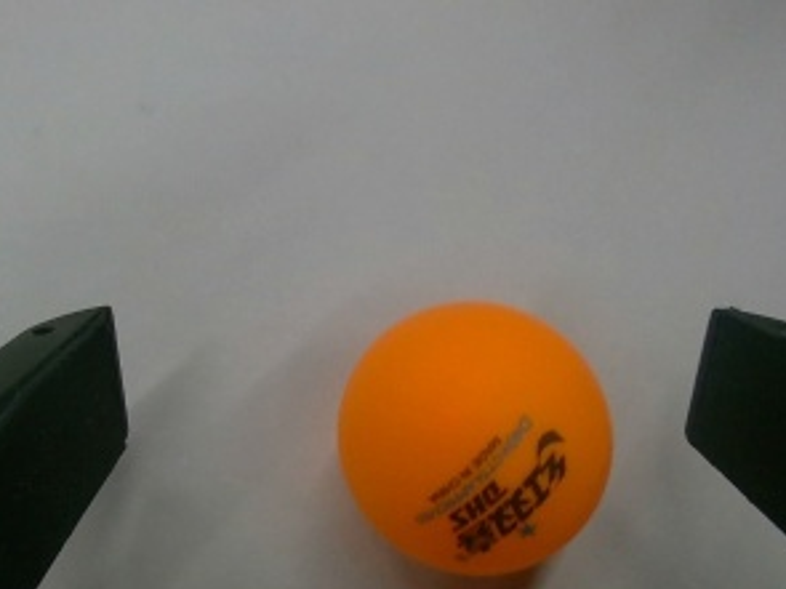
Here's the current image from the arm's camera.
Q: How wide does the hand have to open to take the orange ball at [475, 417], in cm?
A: About 4 cm.
